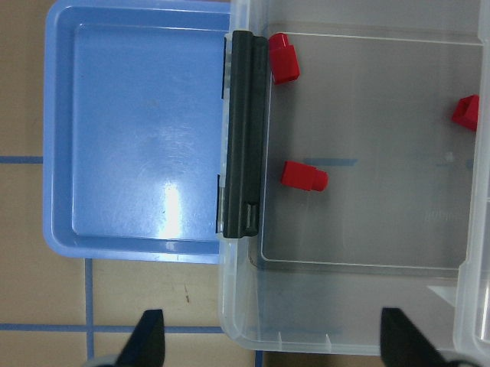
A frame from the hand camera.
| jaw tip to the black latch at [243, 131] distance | 184 millimetres |
